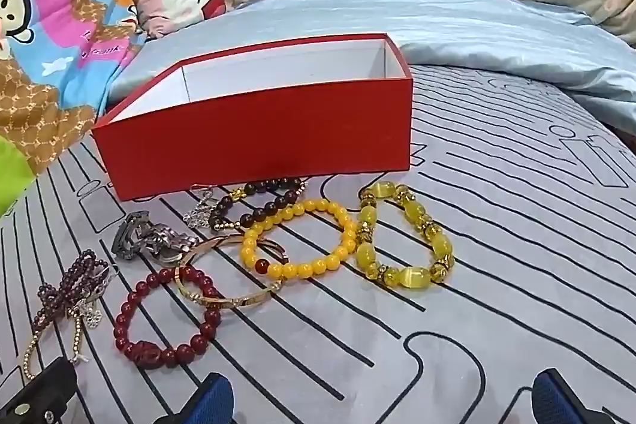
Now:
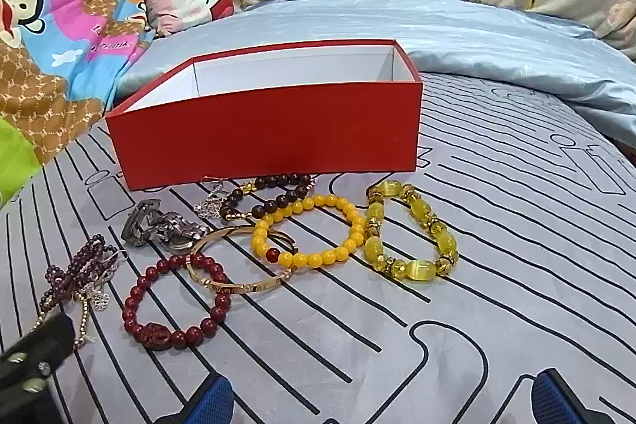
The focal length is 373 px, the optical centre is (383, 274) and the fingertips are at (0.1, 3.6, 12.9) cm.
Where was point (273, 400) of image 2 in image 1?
[265, 420]
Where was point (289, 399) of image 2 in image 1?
[281, 418]
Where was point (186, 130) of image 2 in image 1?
[175, 137]
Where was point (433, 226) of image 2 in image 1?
[428, 229]
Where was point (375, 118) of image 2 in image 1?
[366, 117]
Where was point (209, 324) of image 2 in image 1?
[199, 340]
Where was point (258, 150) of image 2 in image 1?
[248, 154]
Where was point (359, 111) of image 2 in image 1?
[347, 111]
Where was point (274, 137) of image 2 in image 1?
[262, 141]
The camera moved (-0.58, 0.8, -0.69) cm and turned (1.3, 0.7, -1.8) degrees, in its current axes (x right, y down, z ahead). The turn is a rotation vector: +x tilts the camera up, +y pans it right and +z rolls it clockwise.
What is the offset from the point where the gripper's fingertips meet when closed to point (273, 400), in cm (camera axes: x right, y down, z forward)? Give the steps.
In image 1: (265, 420)
Lens distortion: too large to triangulate
Depth by eye ≈ 13.5 cm
Right of the camera ≈ -4.3 cm
Down from the camera ≈ 5.0 cm
Offset = (right, down, depth) − fingertips = (-4.3, 5.0, 13.5) − (0.1, 3.6, 12.9) = (-4.4, 1.4, 0.6) cm
If I closed now, would that point be between the fingertips? maybe
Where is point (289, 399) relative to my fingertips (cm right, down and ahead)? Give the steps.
In image 1: (281, 418)
Lens distortion: too large to triangulate
Depth by eye ≈ 13.6 cm
Right of the camera ≈ -3.6 cm
Down from the camera ≈ 4.9 cm
Offset = (right, down, depth) − fingertips = (-3.6, 4.9, 13.6) − (0.1, 3.6, 12.9) = (-3.7, 1.3, 0.7) cm
If I closed now, would that point be between the fingertips? maybe
